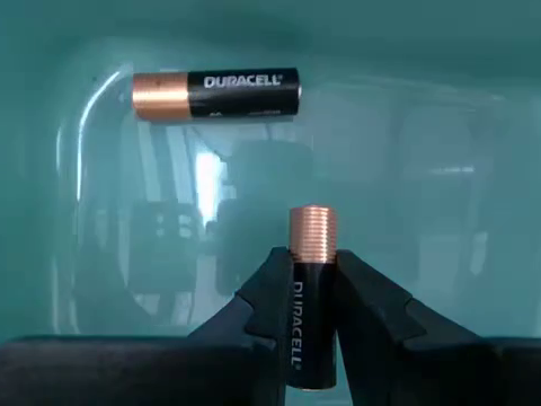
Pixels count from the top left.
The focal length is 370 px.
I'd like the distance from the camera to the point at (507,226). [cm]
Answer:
12.5
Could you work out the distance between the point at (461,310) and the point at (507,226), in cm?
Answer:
3.4
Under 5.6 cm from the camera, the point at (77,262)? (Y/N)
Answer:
N.
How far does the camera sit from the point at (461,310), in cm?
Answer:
12.8
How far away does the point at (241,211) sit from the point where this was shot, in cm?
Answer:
12.0
